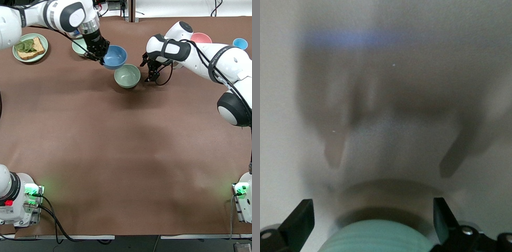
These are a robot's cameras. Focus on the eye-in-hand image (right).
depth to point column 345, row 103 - 0.138 m.
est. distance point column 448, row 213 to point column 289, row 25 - 0.145 m.
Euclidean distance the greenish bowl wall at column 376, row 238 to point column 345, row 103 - 0.104 m.
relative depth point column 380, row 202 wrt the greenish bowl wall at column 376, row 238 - 0.034 m.
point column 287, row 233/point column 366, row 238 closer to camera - Point column 287, row 233.
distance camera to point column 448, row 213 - 0.124 m.
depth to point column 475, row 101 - 0.127 m.
